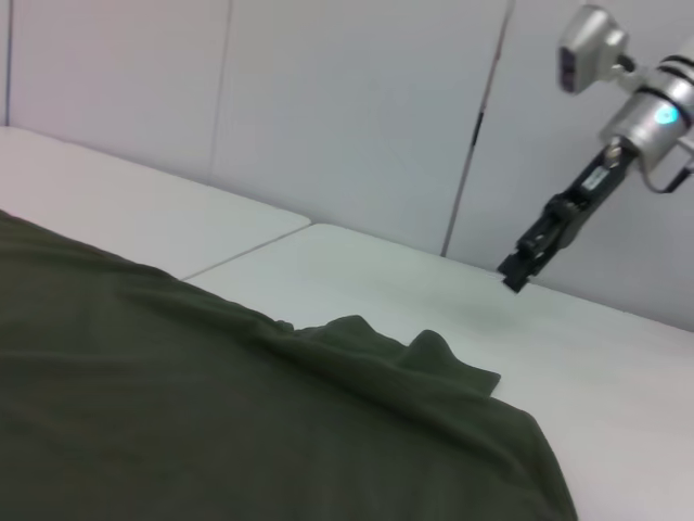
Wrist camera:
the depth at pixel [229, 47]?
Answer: approx. 870mm
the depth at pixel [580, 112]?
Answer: approx. 735mm
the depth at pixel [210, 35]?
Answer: approx. 874mm
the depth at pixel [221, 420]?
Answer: approx. 432mm
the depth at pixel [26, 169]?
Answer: approx. 870mm
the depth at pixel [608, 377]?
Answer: approx. 600mm
